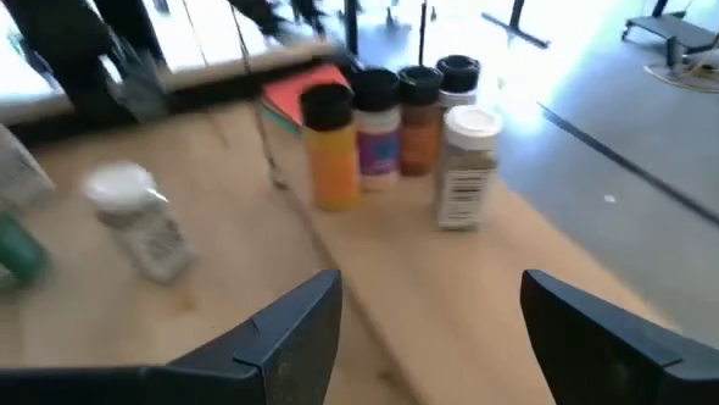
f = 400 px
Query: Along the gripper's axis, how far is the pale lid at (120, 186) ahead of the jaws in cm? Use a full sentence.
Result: Moving straight along its axis, the tool tip reaches the level of the pale lid at (120, 186) after 19.9 centimeters.
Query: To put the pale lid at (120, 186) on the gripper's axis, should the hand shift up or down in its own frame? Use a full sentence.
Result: To aim directly at the pale lid at (120, 186), the end effector must shift, in its own frame, down.
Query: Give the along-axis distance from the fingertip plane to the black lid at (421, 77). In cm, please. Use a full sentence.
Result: The fingertips would come level with the black lid at (421, 77) after a forward move of 28.1 centimeters.
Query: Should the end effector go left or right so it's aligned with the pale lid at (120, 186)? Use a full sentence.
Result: From the hand's current position, the pale lid at (120, 186) is to the left.
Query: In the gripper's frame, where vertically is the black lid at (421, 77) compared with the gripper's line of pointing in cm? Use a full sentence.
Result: The up/down move of the end effector in its own frame that lines it up with the black lid at (421, 77) is 5.0 centimeters up.
